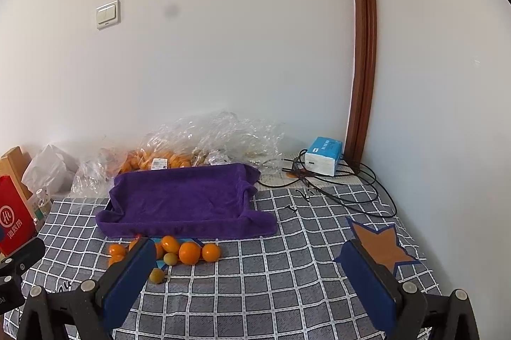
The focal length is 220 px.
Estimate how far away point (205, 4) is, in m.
0.466
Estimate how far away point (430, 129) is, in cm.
35.9
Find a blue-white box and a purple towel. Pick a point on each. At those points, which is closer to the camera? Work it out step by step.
Blue-white box: at (323, 155), depth ~ 56.5 cm
Purple towel: at (205, 201), depth ~ 49.3 cm
Compare the depths: 49.3 < 56.5
Answer: purple towel
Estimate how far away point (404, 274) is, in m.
0.300
